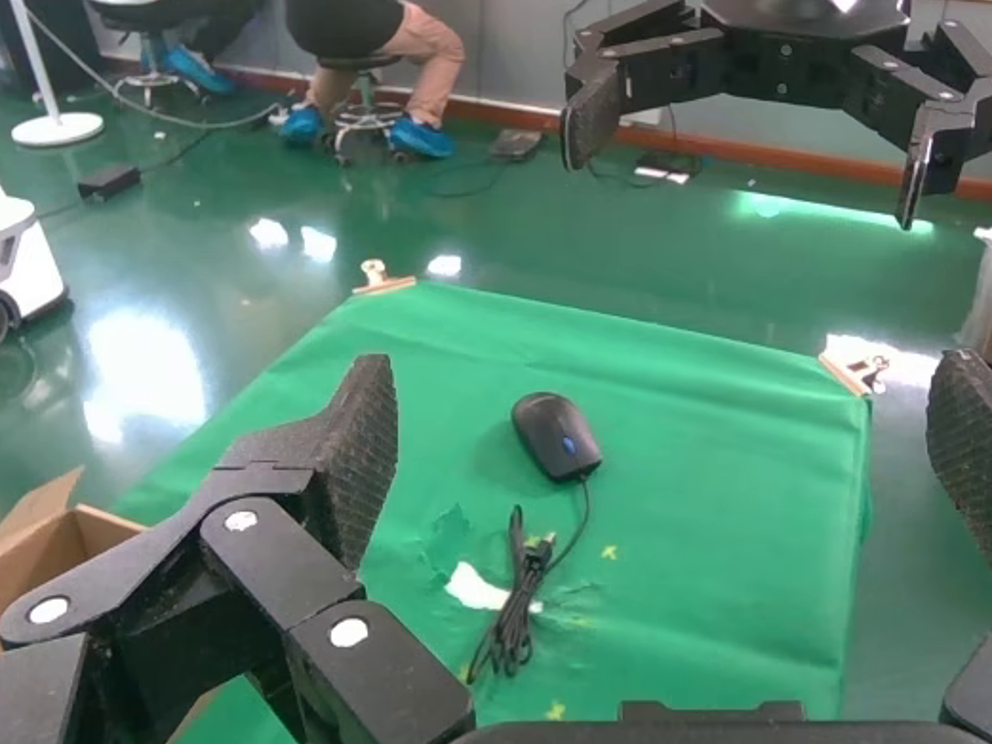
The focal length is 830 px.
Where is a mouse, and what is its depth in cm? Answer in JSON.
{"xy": [555, 434], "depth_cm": 74.5}
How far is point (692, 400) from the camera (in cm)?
82.4
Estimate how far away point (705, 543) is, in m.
0.671
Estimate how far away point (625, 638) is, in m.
0.595
